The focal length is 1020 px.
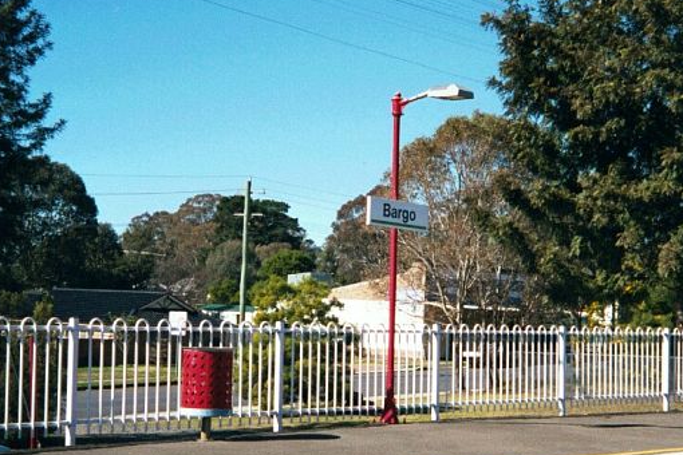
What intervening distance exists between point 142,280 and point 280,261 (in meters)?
10.8

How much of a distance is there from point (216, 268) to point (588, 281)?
56.5m

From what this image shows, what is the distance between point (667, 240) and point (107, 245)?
54217mm

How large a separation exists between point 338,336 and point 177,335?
2.50 m

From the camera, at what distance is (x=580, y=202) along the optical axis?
74.0ft

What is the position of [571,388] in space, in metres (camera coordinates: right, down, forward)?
(3.69, 2.60, 16.20)

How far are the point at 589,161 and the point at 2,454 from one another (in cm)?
1674

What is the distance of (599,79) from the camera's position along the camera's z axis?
72.0 ft

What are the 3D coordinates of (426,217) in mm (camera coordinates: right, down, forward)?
(1216, -144, 14561)

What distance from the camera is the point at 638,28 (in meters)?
23.0

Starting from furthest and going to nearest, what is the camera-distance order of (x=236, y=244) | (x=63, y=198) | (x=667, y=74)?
(x=236, y=244) → (x=63, y=198) → (x=667, y=74)

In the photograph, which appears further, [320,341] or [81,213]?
[81,213]

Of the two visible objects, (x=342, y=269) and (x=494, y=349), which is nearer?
(x=494, y=349)

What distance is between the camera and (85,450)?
10.3 metres

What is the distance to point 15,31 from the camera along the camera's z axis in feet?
32.4

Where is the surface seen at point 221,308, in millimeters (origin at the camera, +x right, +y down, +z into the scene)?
(-7616, 5165, 65354)

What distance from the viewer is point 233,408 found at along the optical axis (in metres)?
12.6

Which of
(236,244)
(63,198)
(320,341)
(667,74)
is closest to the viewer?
(320,341)

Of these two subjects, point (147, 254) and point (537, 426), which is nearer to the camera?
point (537, 426)

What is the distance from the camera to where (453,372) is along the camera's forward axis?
48.6ft

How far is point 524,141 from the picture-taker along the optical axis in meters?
23.7

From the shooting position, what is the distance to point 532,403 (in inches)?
620

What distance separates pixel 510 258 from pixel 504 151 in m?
4.03
